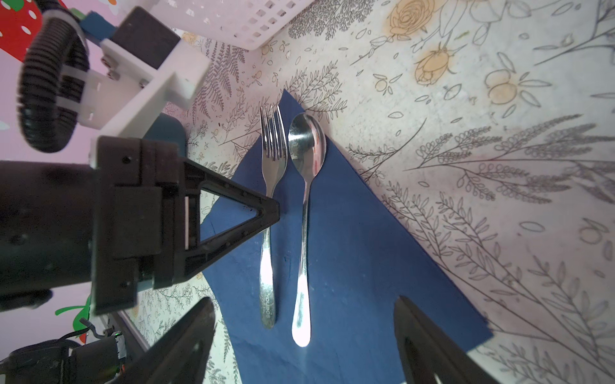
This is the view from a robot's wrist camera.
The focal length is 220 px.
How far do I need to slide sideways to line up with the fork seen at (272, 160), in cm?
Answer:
2.6 cm left or so.
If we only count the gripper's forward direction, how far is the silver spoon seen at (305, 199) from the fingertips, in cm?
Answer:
Roughly 8.6 cm ahead of the tips.
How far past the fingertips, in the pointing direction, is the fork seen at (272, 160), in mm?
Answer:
That'd be 123 mm.
